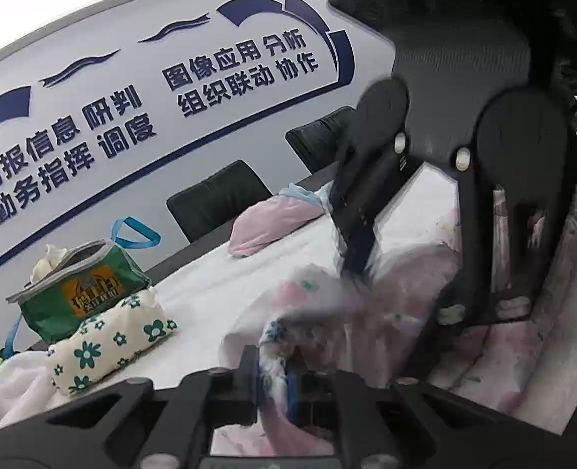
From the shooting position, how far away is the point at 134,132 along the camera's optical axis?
254.5cm

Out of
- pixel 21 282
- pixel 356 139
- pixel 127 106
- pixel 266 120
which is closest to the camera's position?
pixel 356 139

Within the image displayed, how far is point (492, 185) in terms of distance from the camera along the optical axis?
12.2cm

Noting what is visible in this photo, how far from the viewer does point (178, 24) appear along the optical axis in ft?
8.765

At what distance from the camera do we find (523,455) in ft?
0.168

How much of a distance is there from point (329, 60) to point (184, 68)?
138.9 centimetres

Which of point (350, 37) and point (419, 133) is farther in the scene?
point (350, 37)

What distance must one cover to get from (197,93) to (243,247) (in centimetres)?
251.7

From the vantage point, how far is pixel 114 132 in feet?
8.139

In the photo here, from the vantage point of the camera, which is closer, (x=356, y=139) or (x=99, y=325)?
(x=356, y=139)

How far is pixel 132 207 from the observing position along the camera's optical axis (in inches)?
100.09

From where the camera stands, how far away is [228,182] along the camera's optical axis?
188.1 cm

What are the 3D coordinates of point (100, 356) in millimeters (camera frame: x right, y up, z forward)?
(-209, -132, 362)

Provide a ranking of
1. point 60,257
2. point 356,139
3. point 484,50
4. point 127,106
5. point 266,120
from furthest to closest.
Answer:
point 266,120
point 127,106
point 60,257
point 356,139
point 484,50

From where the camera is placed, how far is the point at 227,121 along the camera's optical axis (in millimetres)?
2865

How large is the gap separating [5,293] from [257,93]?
8.261ft

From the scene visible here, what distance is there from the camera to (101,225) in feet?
7.991

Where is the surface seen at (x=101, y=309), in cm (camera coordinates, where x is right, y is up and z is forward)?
(-39.6, -15.5, 71.2)

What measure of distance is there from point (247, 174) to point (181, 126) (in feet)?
3.721

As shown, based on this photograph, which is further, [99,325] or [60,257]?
[60,257]

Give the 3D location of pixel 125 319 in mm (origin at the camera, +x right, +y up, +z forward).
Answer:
(-183, -93, 384)

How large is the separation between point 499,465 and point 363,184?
0.482 ft

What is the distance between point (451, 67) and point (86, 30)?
317.7cm
